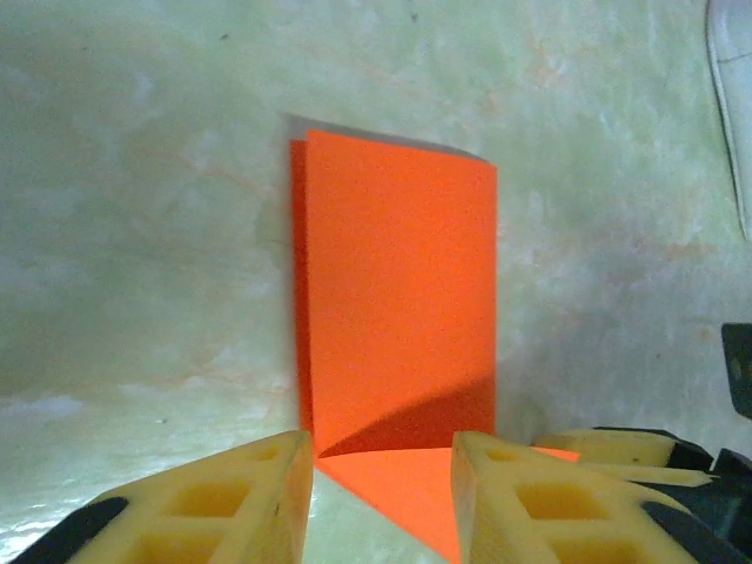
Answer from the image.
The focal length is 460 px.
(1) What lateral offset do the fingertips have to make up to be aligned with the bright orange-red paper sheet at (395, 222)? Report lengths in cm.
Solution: 0.4 cm right
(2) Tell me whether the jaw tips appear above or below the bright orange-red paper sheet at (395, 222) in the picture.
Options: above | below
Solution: below
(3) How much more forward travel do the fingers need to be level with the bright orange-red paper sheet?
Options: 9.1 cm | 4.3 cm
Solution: 9.1 cm
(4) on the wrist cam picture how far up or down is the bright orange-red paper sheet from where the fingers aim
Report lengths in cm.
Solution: 0.8 cm up
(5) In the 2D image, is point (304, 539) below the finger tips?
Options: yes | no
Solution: yes
